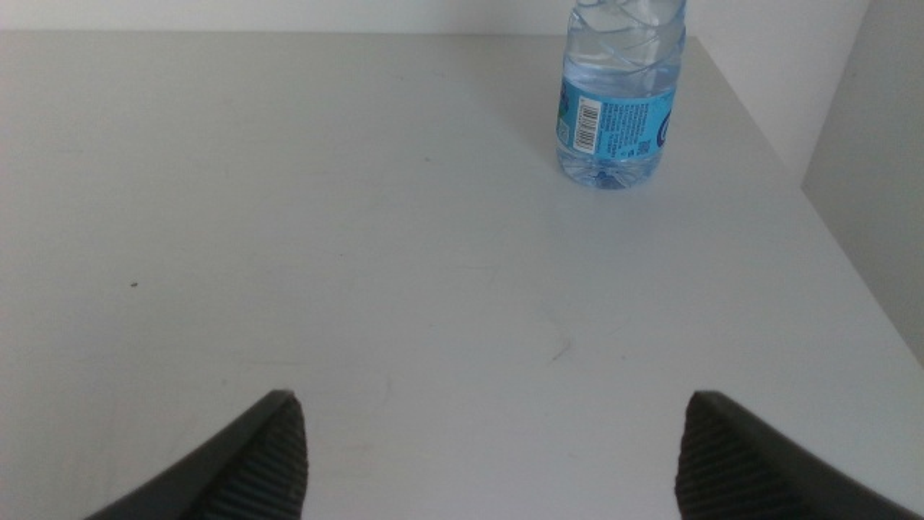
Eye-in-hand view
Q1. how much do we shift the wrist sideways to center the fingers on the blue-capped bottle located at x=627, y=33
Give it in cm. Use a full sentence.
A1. The horizontal offset in the image from the tool tip to the blue-capped bottle located at x=627, y=33 is 7.8 centimeters right.

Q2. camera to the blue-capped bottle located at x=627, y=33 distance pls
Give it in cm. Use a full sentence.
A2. The blue-capped bottle located at x=627, y=33 is at a depth of 33.9 centimeters.

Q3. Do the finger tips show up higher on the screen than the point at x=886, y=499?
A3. Yes.

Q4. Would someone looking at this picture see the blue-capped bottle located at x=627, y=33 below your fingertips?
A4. No.

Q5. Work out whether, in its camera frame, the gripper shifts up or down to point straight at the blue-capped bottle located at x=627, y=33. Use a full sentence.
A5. Pointing the TCP at the blue-capped bottle located at x=627, y=33 means moving it in the image up.

